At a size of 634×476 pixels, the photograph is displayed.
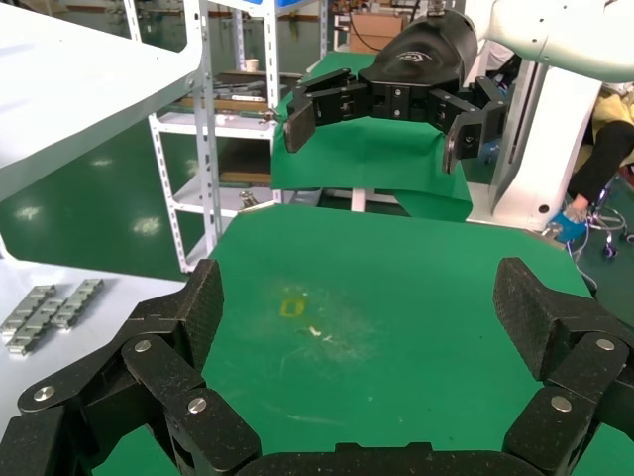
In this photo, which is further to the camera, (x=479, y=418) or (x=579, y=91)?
(x=579, y=91)

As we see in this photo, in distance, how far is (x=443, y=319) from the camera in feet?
1.97

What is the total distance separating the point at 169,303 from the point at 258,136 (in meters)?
1.59

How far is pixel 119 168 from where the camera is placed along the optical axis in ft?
10.60

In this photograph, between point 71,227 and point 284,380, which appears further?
point 71,227

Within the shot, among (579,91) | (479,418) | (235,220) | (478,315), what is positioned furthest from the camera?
(579,91)

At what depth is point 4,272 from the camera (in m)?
0.81

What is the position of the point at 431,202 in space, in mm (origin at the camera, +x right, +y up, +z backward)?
(423, 129, -1586)

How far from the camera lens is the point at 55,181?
9.888 feet

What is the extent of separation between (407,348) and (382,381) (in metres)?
0.07

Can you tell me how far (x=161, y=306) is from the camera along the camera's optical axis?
4.94 inches

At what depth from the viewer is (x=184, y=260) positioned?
7.216 ft

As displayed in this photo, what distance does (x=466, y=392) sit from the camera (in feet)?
1.64

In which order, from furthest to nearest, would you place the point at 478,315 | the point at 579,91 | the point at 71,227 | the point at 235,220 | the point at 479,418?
1. the point at 71,227
2. the point at 579,91
3. the point at 235,220
4. the point at 478,315
5. the point at 479,418

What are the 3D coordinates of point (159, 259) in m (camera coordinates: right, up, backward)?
(-0.858, -0.118, -2.374)

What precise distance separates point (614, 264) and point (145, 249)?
9.688 feet

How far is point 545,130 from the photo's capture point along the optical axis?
206.4 centimetres

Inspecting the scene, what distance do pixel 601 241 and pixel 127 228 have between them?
10.445 feet

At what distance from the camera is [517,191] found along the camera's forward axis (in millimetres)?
2291

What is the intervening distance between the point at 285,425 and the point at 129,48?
0.53 meters

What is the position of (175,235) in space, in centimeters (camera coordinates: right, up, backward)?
(-66.6, 1.1, -205.3)

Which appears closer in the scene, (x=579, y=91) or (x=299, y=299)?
(x=299, y=299)

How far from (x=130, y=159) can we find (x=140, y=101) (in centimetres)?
319.3
